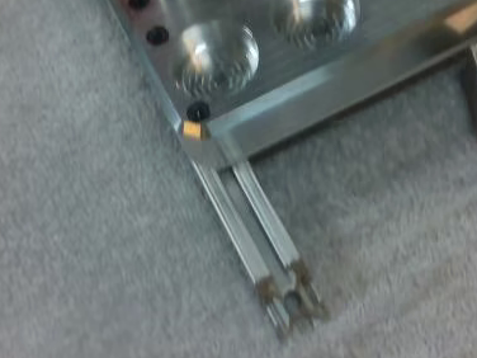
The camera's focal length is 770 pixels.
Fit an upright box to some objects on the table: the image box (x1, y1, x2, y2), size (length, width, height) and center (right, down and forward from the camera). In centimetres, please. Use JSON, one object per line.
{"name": "metal rail", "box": [193, 162, 330, 340], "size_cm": [8.7, 2.5, 2.3], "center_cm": [1.0, 3.0, 36.2]}

